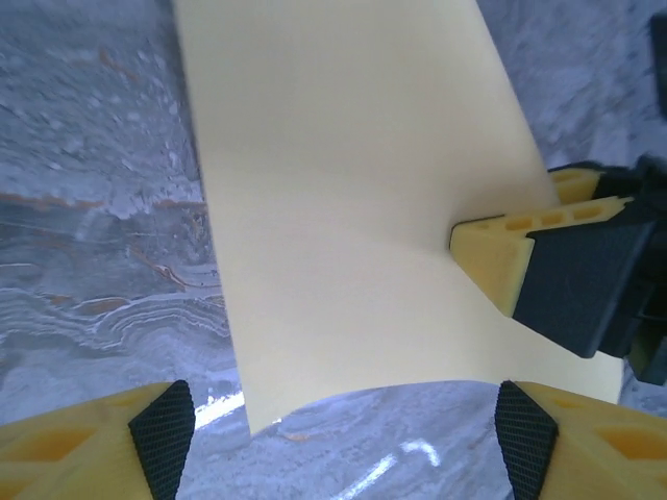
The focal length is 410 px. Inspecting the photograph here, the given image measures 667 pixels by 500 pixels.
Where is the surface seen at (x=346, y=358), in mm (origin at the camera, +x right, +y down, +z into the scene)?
(4, 56, 212)

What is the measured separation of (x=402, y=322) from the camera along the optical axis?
0.206 meters

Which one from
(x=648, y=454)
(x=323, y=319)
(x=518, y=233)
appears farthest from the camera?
(x=323, y=319)

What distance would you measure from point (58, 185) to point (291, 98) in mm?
94

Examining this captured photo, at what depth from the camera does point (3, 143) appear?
0.407 ft

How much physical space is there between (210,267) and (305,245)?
43mm

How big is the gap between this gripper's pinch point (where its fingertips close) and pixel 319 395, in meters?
0.127

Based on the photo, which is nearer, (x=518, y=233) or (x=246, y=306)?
(x=518, y=233)

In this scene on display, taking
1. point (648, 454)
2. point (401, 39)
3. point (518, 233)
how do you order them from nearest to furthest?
point (648, 454) → point (518, 233) → point (401, 39)

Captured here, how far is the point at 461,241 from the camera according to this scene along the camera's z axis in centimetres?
17.3

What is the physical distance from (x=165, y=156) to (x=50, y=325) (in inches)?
2.80

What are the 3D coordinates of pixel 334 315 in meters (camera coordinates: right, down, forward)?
(-0.002, 0.031, 0.199)

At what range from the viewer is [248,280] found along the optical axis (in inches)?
7.13

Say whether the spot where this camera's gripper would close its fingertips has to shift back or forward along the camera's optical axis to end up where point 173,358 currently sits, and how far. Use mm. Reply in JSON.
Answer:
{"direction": "forward", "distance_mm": 69}

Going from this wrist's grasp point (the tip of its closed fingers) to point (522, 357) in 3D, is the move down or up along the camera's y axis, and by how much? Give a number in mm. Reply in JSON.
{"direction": "down", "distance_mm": 21}

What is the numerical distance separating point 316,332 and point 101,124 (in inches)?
4.94

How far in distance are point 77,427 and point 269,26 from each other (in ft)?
0.530

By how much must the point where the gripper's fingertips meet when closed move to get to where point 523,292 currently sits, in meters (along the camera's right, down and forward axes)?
(0.069, -0.019, 0.062)

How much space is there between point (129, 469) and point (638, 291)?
16.3 centimetres

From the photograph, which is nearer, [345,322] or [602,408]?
[602,408]

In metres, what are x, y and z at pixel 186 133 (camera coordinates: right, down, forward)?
(-0.060, -0.046, 0.161)

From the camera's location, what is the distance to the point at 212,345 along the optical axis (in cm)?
17.3

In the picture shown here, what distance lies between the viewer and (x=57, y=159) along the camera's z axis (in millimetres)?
133

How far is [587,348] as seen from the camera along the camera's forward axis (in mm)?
155

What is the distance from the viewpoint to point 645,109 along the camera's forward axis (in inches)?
23.09

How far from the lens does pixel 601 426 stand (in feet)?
0.222

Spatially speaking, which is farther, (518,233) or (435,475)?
(435,475)
